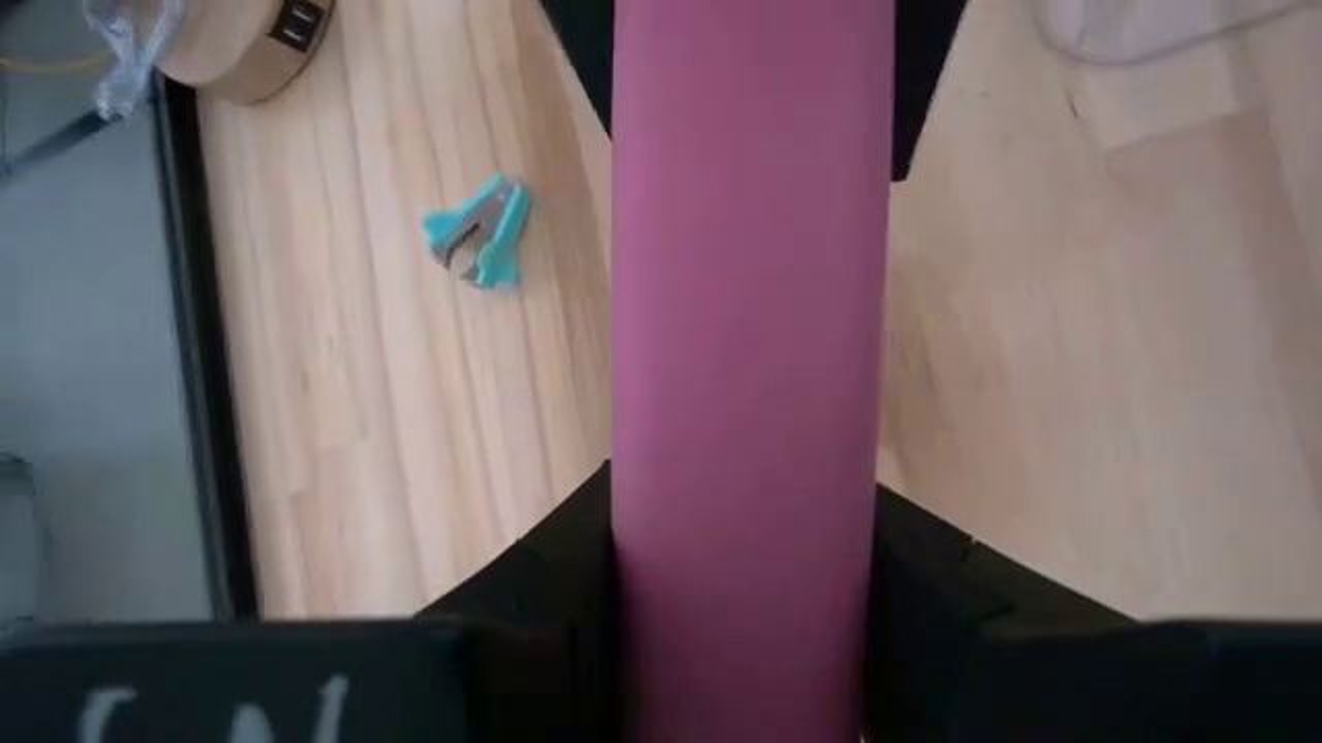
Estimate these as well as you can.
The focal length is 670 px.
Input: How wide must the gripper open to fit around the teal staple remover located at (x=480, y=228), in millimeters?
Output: 49 millimeters
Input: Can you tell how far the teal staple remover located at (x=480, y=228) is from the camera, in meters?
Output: 0.337 meters
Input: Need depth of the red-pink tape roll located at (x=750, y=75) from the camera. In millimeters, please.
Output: 71 millimeters
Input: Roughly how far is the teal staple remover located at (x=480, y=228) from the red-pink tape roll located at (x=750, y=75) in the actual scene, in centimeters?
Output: 28.9 centimeters
